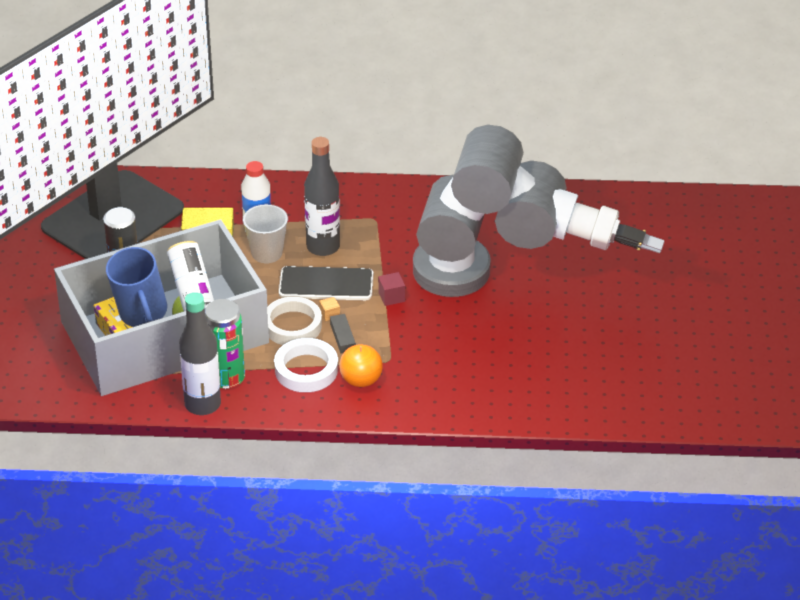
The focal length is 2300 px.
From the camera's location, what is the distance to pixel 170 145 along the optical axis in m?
5.62

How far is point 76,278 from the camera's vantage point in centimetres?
385.7

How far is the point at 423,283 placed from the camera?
396.7 centimetres

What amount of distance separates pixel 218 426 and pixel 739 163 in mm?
2219

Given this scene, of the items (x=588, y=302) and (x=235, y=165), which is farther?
(x=235, y=165)

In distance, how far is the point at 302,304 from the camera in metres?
3.92

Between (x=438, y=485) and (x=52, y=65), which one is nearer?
(x=438, y=485)

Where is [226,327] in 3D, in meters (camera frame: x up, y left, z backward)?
(-0.044, 0.280, -3.702)

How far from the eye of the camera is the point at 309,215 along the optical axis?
3991mm

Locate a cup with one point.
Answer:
(265,232)

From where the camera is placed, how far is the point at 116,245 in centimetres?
392.4

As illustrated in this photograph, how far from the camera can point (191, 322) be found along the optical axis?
363.2 centimetres

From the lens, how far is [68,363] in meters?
3.84

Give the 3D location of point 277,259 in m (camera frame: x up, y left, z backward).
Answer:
(0.071, 0.215, -4.031)

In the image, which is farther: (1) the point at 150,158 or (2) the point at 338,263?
(1) the point at 150,158

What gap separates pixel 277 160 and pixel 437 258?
67.53 inches

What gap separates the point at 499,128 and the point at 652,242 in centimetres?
32.0

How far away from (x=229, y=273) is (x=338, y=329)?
225 millimetres
